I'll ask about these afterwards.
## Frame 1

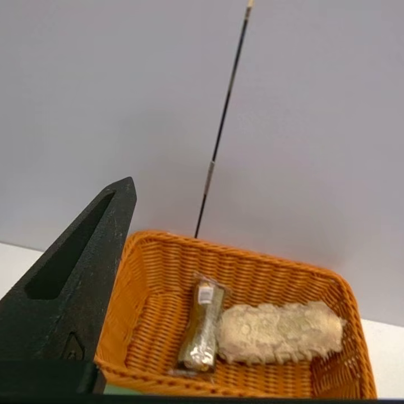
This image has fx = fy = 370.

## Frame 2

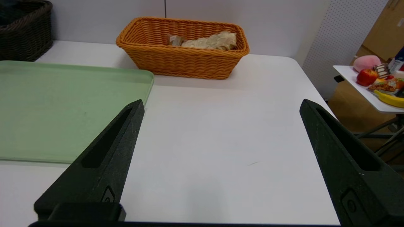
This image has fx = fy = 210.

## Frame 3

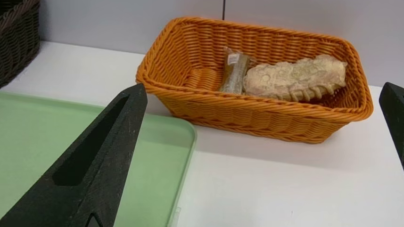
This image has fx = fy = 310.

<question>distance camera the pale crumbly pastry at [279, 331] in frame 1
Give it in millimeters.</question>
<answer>Approximately 422 mm.</answer>
